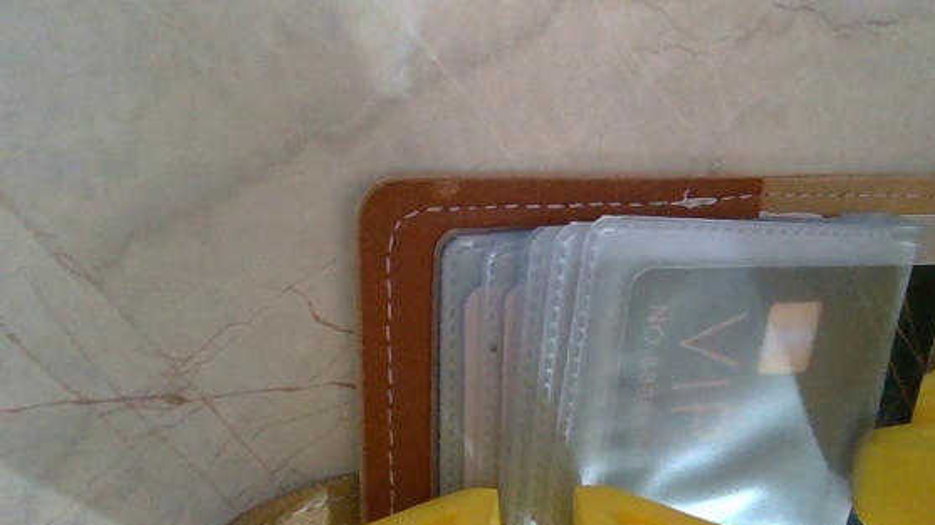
Query: my fingertips and the dark grey credit card near x=741, y=369, less than 3 inches apart?
Result: Yes
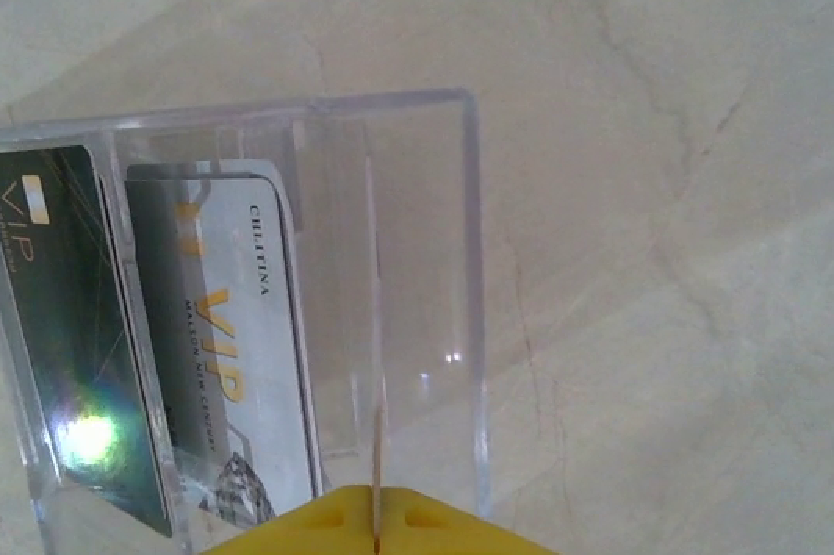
Query: my fingertips and the dark card near x=69, y=321, less than 2 inches apart?
Result: No
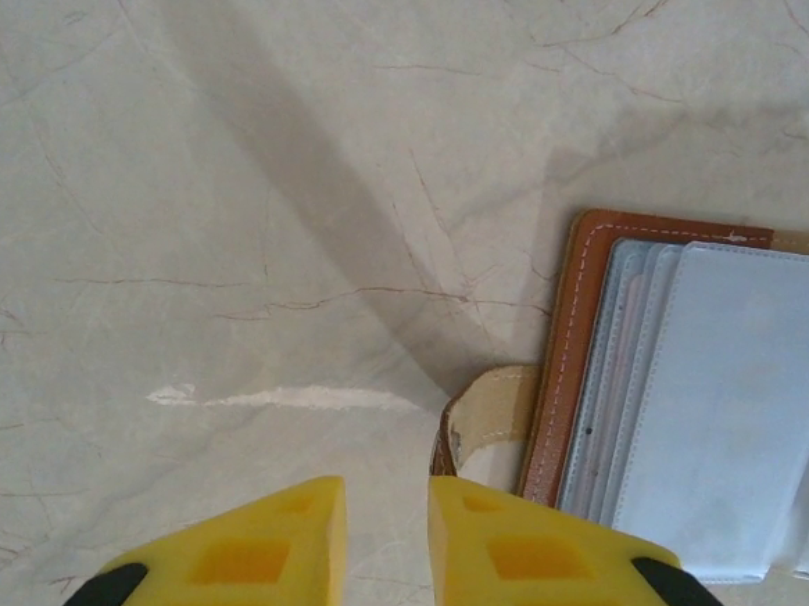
Query: my fingertips and the holder near x=695, y=408, less than 3 inches apart?
Result: No
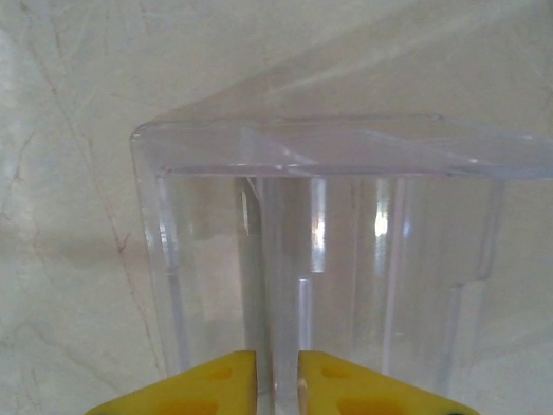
Query: my fingertips and the box near x=361, y=152, less than 1.9 inches apart?
Result: No
